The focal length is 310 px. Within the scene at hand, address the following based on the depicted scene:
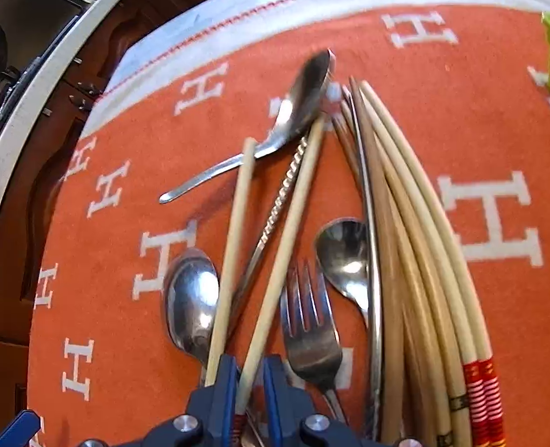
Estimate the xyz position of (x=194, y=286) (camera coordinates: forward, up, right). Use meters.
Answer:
(0.145, -0.031, -0.040)

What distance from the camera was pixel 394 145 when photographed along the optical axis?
13.6 centimetres

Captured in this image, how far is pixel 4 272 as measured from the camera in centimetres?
26.6

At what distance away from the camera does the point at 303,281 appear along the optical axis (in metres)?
0.125

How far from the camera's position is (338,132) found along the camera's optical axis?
6.11 inches

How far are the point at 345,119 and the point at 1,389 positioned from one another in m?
0.443

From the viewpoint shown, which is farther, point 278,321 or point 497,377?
point 278,321

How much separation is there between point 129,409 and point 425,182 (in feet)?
0.652

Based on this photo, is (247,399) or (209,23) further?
(209,23)

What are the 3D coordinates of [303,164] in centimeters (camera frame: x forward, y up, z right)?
(14.8, 2.9, 1.4)

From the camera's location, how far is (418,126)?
139 millimetres

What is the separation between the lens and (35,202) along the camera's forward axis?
328 millimetres

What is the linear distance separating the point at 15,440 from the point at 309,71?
30.2 centimetres

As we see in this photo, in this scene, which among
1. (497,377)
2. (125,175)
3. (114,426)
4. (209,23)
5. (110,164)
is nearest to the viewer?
(497,377)

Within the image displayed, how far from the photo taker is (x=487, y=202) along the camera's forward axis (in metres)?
0.111

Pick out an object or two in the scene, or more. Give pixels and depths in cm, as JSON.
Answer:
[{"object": "fork", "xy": [310, 324], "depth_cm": 10.8}]

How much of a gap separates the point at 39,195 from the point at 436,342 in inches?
18.19

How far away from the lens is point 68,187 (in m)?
0.282
